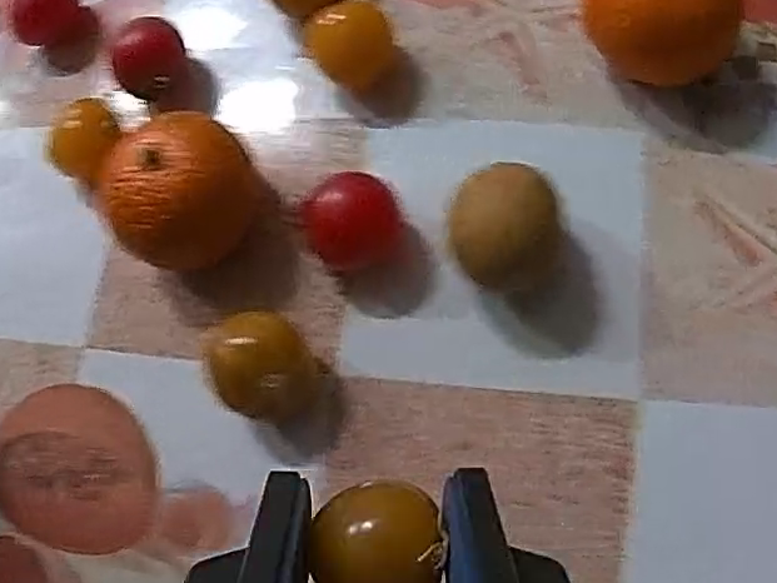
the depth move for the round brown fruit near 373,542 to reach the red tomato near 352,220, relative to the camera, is farther
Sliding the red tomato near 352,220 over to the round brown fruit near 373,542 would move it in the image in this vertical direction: down.
